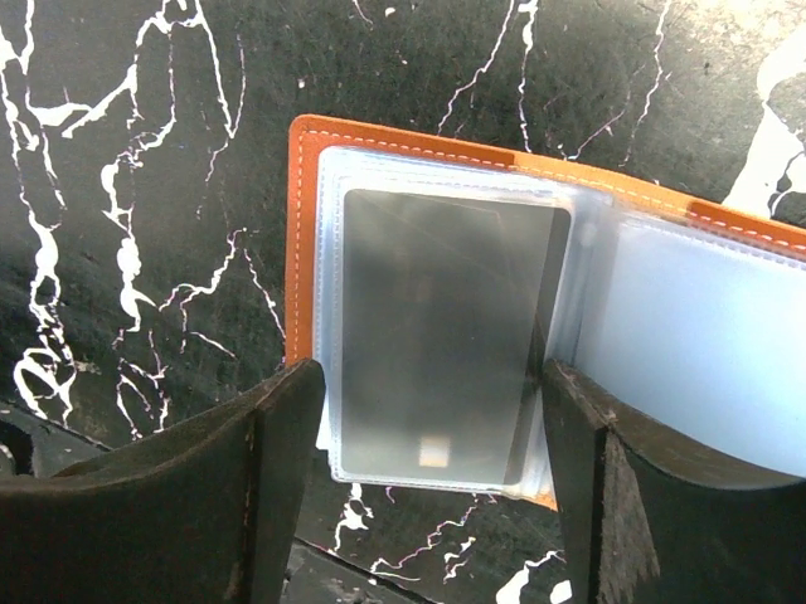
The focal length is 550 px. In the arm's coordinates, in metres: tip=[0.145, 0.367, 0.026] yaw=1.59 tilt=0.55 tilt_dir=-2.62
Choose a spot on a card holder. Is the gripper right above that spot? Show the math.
Card holder: pixel (484, 258)
Spot straight below the gripper: (428, 372)
Offset right in the picture ≈ 0.015 m
Offset up in the picture ≈ 0.034 m
Picture right, in the arm's axes = (cos(yaw), sin(yaw)) = (cos(1.59), sin(1.59)) = (-0.019, 1.000)
Picture up, in the arm's axes = (-sin(yaw), cos(yaw)) = (-1.000, -0.019)
Move = offset right * picture right + offset up * picture up = 0.015 * (-0.019, 1.000) + 0.034 * (-1.000, -0.019) = (-0.034, 0.014) m
Goal = tip + move = (0.145, 0.367) + (-0.034, 0.014) = (0.111, 0.381) m
Length of the move = sqrt((-0.034)^2 + 0.014^2) = 0.037 m
Lined up (within 0.02 m)? 0.037 >= 0.02, so no
